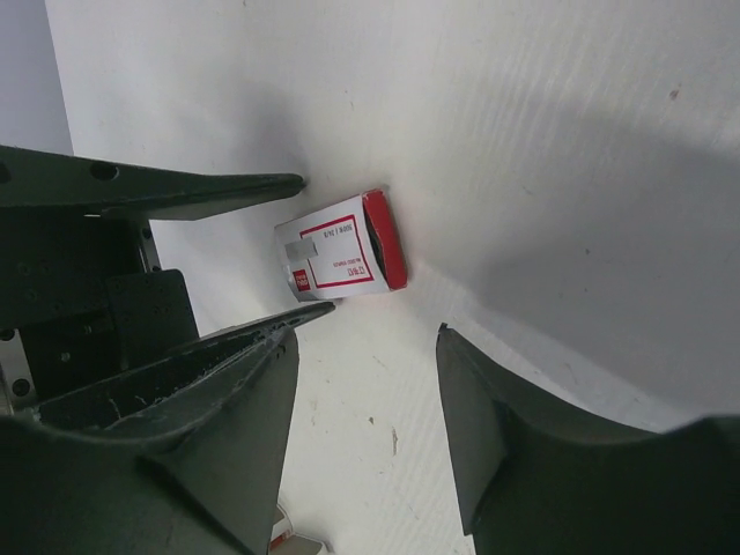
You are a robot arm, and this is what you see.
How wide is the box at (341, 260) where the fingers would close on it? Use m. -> In reality, the box at (341, 260) is 0.038 meters wide.
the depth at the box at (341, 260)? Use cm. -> The distance between the lens and the box at (341, 260) is 18.5 centimeters.
